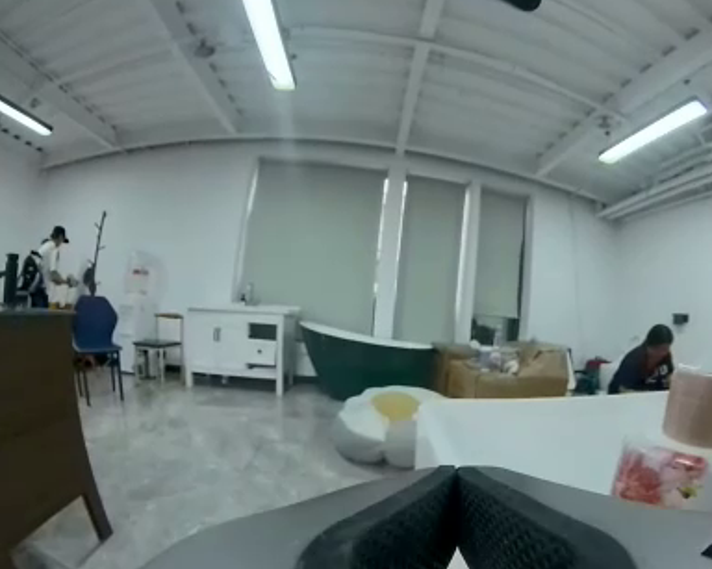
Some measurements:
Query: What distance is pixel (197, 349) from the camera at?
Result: 2.54 meters
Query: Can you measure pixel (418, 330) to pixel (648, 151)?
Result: 3.23 meters
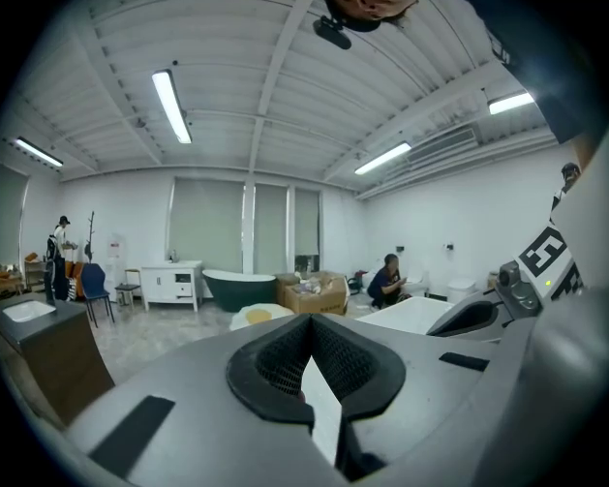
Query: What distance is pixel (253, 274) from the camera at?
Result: 2.84 meters
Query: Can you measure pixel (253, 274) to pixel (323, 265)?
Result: 1.60 meters
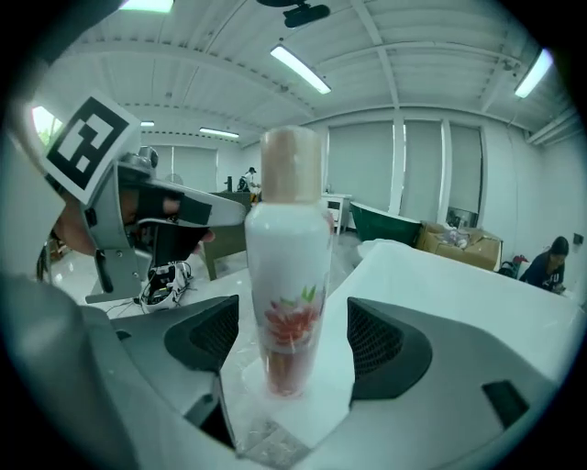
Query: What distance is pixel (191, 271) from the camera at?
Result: 1.11 meters
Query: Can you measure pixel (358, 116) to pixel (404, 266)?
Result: 3.37 meters
